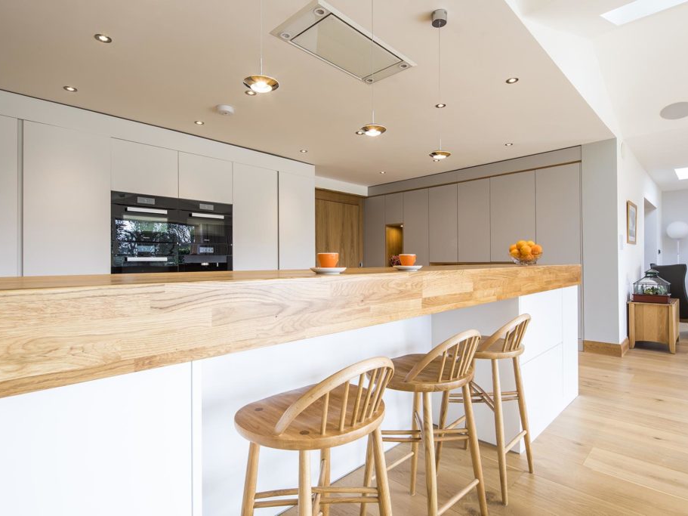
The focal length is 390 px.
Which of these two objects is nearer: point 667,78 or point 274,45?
point 274,45

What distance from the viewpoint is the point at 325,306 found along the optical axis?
1143 millimetres

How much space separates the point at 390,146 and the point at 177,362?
424 cm

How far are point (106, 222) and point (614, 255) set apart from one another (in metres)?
5.30

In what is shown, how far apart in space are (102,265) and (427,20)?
3301 mm

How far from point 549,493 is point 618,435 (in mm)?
954

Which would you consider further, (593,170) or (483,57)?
(593,170)

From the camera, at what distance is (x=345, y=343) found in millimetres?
1854

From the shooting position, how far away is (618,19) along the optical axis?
319cm

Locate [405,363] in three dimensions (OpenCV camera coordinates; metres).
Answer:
(0.28, 0.48, 1.75)

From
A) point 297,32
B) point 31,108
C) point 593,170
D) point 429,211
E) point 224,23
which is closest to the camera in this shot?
point 297,32

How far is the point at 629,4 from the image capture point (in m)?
3.17

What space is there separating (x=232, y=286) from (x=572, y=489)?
1972 millimetres

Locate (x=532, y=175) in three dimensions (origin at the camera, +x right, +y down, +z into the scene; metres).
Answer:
(2.51, -1.10, 5.09)

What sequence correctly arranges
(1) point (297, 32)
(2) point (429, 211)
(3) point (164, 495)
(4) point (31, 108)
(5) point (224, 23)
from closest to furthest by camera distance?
(3) point (164, 495), (1) point (297, 32), (5) point (224, 23), (4) point (31, 108), (2) point (429, 211)

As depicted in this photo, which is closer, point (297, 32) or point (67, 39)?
point (297, 32)

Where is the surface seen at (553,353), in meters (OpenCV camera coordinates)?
(1.48, 0.67, 2.68)

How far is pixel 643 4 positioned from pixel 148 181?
4.67 m

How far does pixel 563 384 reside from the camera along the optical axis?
9.31ft

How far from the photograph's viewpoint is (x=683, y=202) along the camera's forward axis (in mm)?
7531

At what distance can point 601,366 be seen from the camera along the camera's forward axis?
156 inches

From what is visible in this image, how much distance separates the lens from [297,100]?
3.31 metres

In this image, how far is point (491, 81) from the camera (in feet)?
9.65
